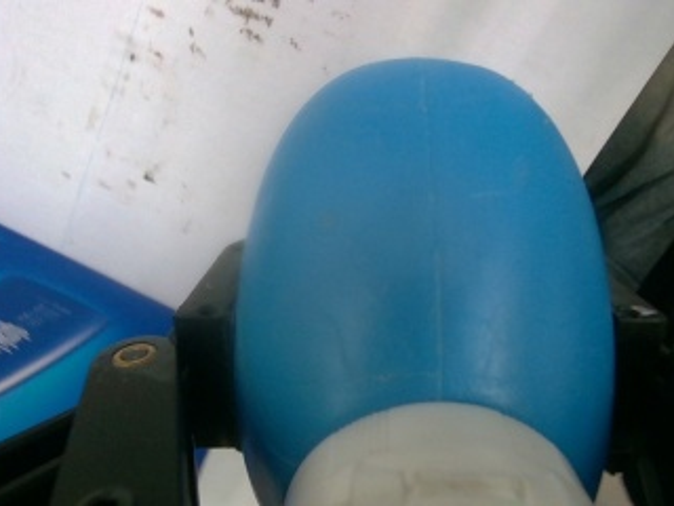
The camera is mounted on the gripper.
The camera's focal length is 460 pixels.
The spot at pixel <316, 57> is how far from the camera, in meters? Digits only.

0.284

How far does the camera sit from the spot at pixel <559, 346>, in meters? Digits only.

0.066

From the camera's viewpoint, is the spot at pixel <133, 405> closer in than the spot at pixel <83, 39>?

Yes

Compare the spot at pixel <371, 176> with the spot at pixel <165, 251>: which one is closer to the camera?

spot at pixel <371, 176>

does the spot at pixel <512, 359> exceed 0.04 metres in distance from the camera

Yes

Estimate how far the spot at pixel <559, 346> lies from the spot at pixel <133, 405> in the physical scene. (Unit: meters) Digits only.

0.061

